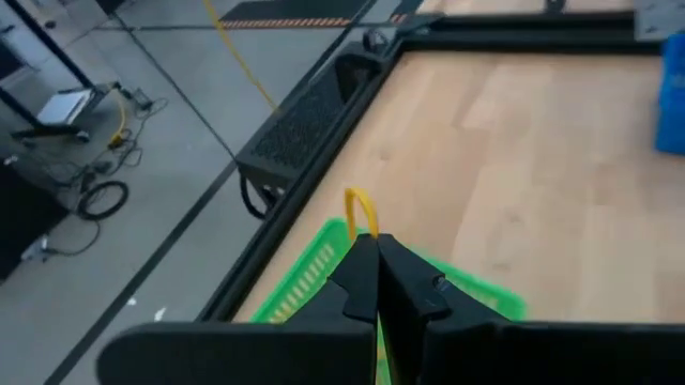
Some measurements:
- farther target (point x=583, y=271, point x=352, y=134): point x=352, y=134
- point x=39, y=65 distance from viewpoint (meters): 3.11
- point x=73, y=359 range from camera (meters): 1.36
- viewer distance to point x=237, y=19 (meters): 3.39
